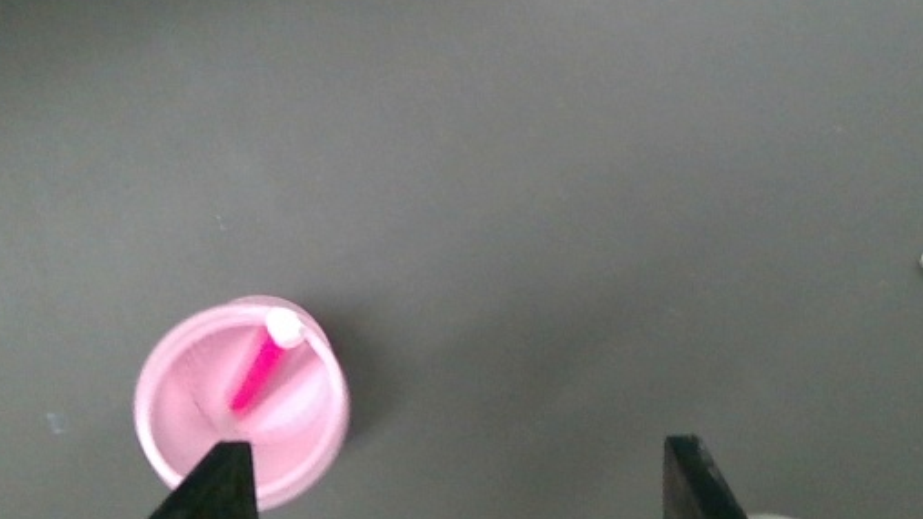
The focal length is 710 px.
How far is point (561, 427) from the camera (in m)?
0.44
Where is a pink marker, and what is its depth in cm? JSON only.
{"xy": [284, 332], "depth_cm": 37.1}
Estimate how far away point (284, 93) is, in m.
0.42
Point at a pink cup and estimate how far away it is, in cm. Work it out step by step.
Pixel: (195, 372)
Opposite edges: (195, 315), (287, 499)
Apparent size = √((287 − 195)² + (499 − 315)²) = 206 px
Actual size ≈ 10.7 cm
Distance = focal length × actual size / apparent size = 710 × 10.7 / 206 = 36.9 cm
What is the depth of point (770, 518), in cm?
44.0
